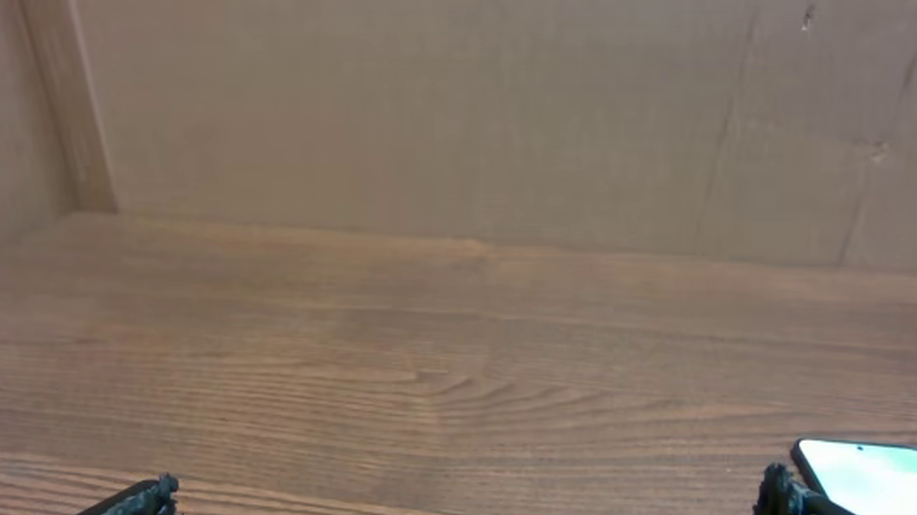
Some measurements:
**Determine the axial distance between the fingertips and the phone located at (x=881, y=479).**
17.1 centimetres

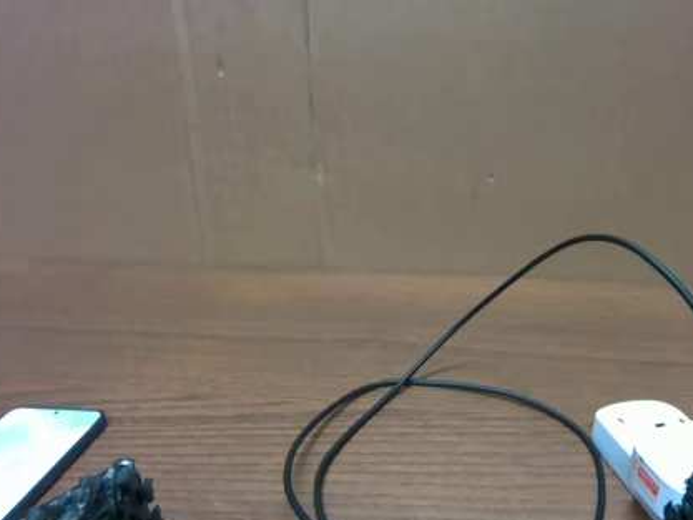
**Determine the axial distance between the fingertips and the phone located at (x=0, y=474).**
18.6 centimetres

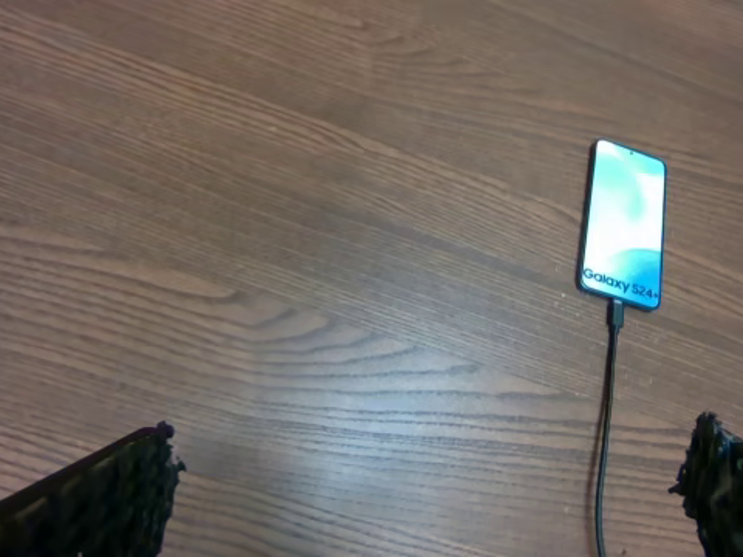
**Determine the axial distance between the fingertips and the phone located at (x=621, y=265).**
32.1 centimetres

